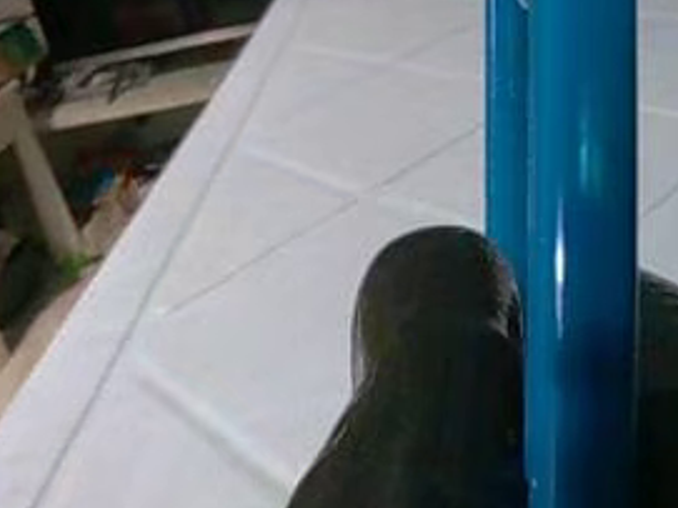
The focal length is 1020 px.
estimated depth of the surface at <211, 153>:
0.469 m
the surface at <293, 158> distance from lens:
0.441 m
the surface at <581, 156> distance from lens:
0.060 m
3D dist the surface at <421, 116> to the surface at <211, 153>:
0.097 m
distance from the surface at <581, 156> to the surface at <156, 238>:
0.346 m
